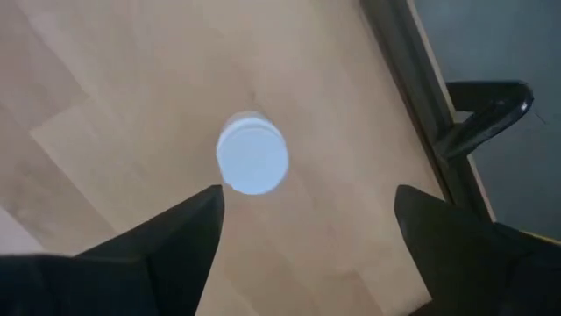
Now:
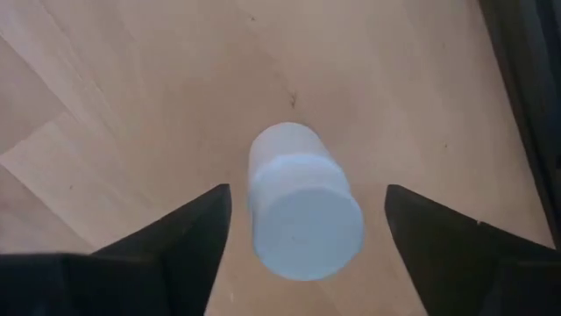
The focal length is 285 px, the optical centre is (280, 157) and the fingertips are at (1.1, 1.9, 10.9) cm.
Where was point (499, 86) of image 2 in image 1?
[397, 97]
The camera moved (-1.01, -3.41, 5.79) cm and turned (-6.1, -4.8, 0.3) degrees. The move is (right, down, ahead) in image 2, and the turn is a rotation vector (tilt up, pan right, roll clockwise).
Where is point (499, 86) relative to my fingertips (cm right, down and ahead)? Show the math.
Same point in image 1: (397, 97)
Lens distortion: small
With the camera's turn undone = (397, 97) rotated by (6.1, 4.8, -0.3) degrees = (430, 61)
Disparity in x = 430 − 499 = -69 px
Pixels from centre = 430 − 280 = 150 px
Depth = (focal length × move right − pixels from centre × move ahead) ÷ disparity = (285 × (-1.01) − 150 × 5.79) ÷ (-69) = (-287.85 − 868.5) ÷ (-69) = -1156.35 ÷ (-69) = 16.8 cm
Right of the camera ≈ 13.1 cm
Down from the camera ≈ -4.2 cm
From the fingertips = (right, down, depth) − fingertips = (13.1, -4.2, 16.8) − (1.1, 1.9, 10.9) = (12.0, -6.1, 5.9) cm
Would closing now pinch that exact spot? no
